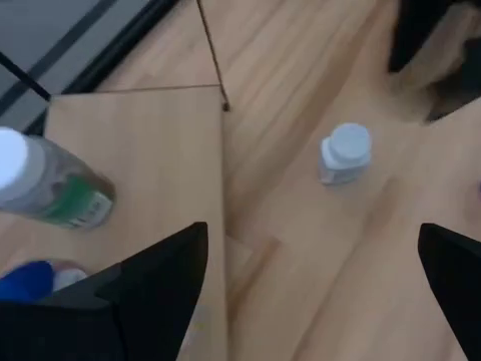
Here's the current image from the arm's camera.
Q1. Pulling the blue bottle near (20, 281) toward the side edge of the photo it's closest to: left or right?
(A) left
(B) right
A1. A

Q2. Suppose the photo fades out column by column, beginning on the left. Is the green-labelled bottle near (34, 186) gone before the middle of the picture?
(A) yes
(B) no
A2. A

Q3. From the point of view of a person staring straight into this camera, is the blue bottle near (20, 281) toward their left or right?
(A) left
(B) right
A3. B

